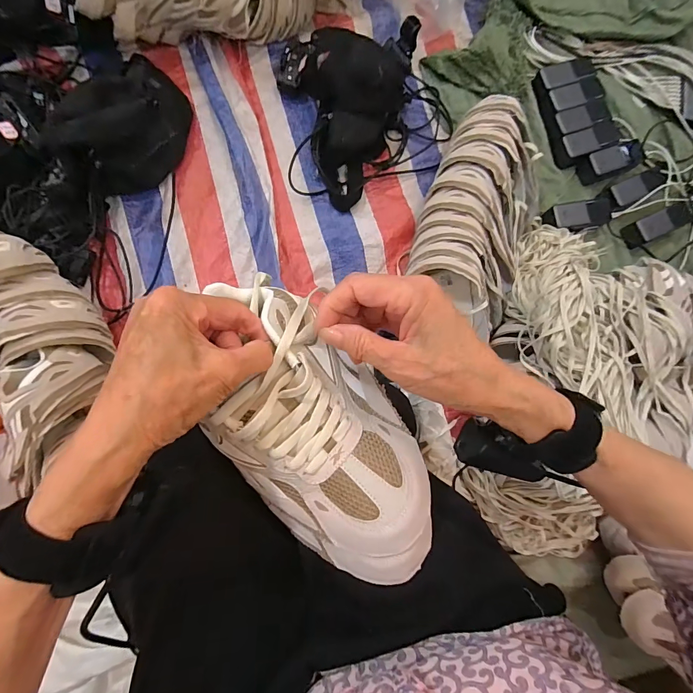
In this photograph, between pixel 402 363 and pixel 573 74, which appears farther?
pixel 573 74

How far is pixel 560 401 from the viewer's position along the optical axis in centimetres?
23.4

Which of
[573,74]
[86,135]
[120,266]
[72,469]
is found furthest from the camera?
[573,74]

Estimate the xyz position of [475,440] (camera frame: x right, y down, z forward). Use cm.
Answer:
(10.0, 7.3, 28.5)

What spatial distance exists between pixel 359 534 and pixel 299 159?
745mm

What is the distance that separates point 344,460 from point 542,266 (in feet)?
1.96

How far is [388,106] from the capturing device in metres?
0.75

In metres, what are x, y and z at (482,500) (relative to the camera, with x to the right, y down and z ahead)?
(0.251, 0.284, 0.675)

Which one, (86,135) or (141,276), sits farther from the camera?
(141,276)

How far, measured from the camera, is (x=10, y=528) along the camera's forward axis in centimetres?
17.5

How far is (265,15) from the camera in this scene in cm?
71.5

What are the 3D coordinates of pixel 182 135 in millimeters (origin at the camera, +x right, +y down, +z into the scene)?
(-335, -432, 750)

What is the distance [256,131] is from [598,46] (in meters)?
0.79

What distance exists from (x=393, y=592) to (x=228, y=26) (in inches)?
37.86

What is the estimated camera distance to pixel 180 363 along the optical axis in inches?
8.09

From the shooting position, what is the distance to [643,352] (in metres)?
0.60

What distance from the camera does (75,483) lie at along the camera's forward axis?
180 millimetres

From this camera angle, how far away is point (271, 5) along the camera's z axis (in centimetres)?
70.7

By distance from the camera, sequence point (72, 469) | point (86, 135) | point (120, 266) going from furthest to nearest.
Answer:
point (120, 266) → point (86, 135) → point (72, 469)

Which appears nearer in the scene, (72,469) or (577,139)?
(72,469)

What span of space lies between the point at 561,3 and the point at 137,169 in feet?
3.34

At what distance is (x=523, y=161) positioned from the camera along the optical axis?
2.211ft

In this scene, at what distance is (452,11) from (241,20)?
0.43m
